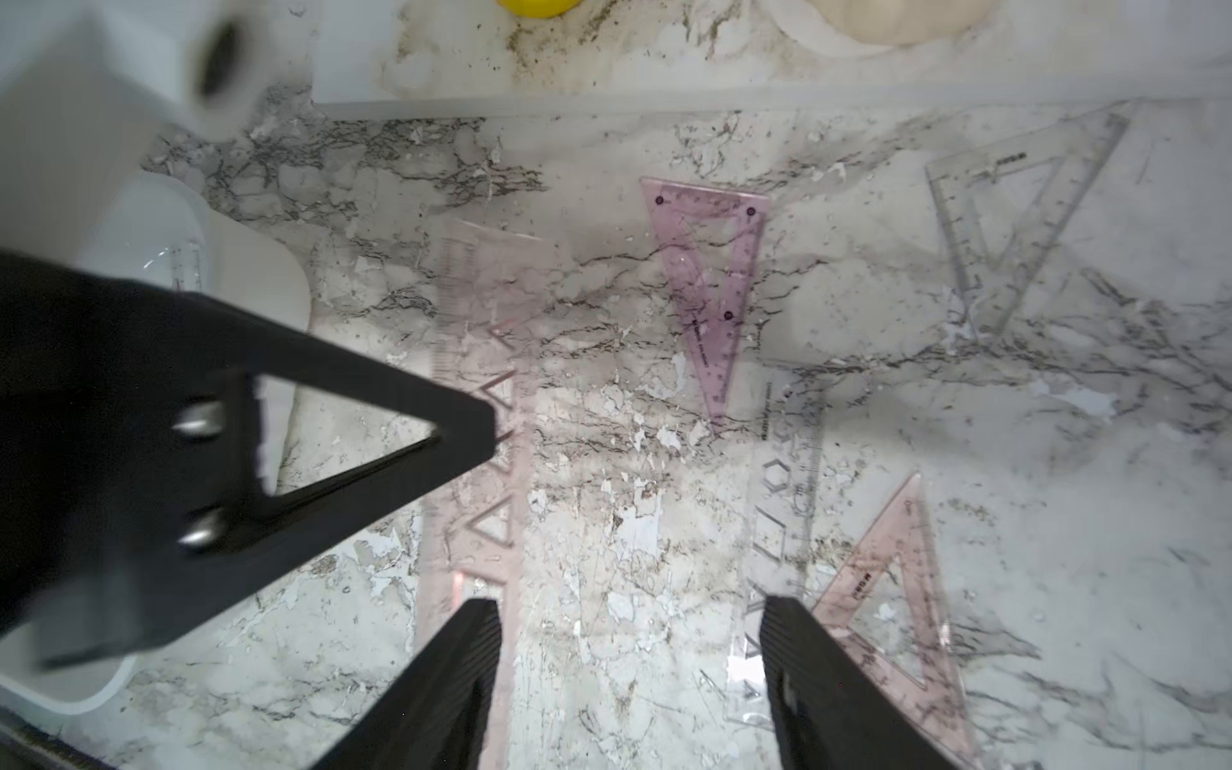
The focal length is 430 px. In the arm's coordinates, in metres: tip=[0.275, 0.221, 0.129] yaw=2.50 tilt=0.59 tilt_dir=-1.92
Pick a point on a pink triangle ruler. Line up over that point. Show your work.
Pink triangle ruler: pixel (712, 316)
Where the gripper would land: (668, 518)
Gap right in the picture: about 0.022 m
Gap up in the picture: about 0.094 m
Picture right, in the arm's axes = (cos(yaw), sin(yaw)) = (cos(2.50), sin(2.50)) = (-0.801, 0.598)
Picture up, in the arm's axes = (-sin(yaw), cos(yaw)) = (-0.598, -0.801)
Move = gap right * picture right + gap up * picture up = 0.022 * (-0.801, 0.598) + 0.094 * (-0.598, -0.801) = (-0.074, -0.062) m
New position = tip + move = (0.275, 0.221) + (-0.074, -0.062) = (0.201, 0.159) m
Length of the move = sqrt((-0.074)^2 + (-0.062)^2) = 0.097 m
Lined up to begin with (within 0.02 m)? 0.097 >= 0.02, so no
